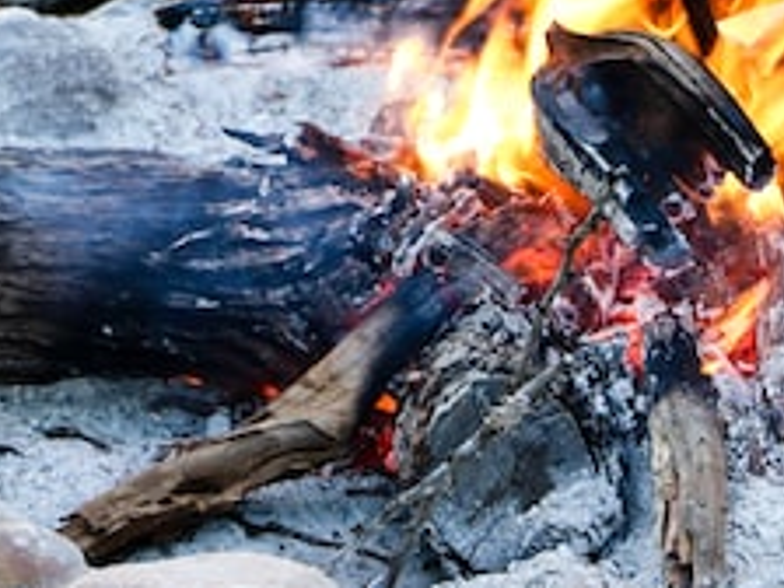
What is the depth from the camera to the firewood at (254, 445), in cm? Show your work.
Edge pixels: (89, 563), (464, 299)
True size across the view ≈ 40.7 cm
Size in pixels = √((464 - 89)² + (563 - 299)²) = 459 px
Focal length ≈ 2210 px
Distance from the camera = focal length · true size / size in pixels = 2210 · 40.7 / 459 = 196.0 cm
